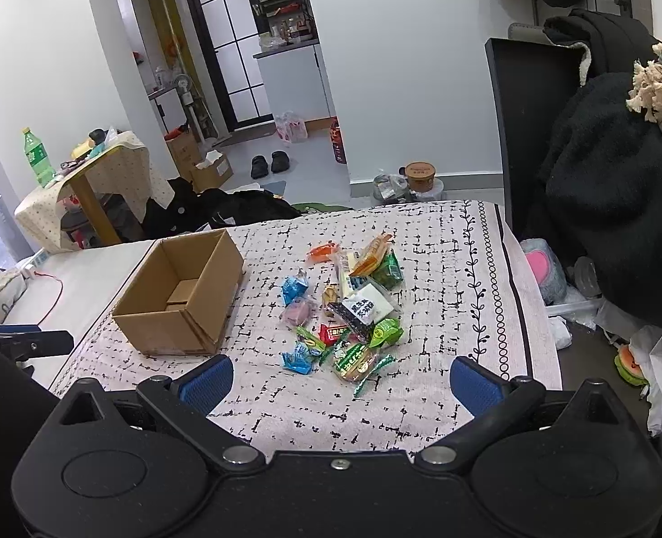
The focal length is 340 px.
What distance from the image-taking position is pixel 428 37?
1.114 m

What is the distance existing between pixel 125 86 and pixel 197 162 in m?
0.818

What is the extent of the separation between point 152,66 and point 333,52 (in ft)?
7.814

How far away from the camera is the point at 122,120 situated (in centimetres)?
152.0

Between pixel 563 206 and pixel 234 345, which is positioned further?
pixel 234 345

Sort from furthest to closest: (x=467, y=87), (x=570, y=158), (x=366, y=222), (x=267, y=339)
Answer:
(x=467, y=87) > (x=366, y=222) > (x=267, y=339) > (x=570, y=158)

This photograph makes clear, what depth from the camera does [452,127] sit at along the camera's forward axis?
137.4 cm

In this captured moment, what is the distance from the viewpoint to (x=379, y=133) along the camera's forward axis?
4.838 ft

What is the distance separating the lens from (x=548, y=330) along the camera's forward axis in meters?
0.329

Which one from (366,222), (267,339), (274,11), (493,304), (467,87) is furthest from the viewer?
(274,11)

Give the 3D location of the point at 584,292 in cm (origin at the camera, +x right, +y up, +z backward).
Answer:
(38.2, -3.4, -40.3)

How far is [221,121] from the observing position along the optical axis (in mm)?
3195

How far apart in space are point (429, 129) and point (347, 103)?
0.391 m

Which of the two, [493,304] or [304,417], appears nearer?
[304,417]

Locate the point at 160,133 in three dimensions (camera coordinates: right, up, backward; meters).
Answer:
(-1.077, 0.859, -1.811)

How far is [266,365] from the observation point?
1.459 ft

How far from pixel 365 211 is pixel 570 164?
0.403 meters

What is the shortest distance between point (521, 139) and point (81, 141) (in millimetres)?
2234

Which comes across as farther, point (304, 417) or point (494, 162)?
point (494, 162)

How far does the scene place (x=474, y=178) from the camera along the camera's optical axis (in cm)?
149.6

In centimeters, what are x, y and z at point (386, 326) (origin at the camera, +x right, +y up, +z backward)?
(6.9, -7.1, -41.2)

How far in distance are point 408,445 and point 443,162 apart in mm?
1458

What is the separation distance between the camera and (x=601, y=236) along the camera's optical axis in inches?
11.70
